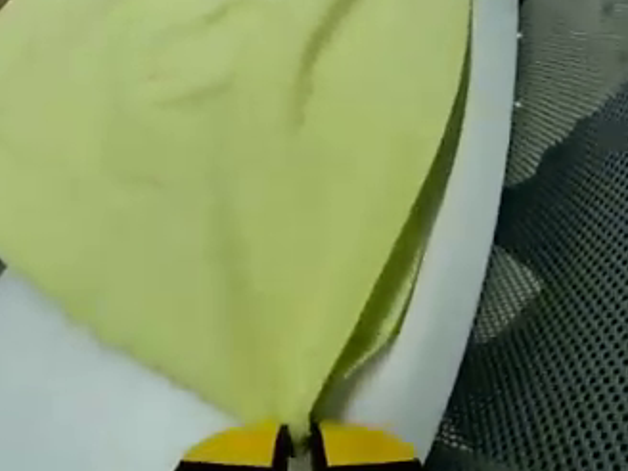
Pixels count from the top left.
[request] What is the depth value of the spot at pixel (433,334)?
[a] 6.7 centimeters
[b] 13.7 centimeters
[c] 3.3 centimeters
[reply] b
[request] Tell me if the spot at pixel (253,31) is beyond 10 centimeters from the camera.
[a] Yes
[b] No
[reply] a
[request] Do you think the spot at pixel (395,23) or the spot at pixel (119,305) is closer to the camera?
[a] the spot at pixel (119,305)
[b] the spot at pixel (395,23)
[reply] a
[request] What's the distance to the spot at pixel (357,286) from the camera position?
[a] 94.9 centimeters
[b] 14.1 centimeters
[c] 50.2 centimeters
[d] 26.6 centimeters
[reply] b
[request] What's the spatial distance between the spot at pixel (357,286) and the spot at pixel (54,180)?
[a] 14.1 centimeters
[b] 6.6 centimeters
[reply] a
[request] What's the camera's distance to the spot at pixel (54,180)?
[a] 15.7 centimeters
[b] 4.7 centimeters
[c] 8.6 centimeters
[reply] a
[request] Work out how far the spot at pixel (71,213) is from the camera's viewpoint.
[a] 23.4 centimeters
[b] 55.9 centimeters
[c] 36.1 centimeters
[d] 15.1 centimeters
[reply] d
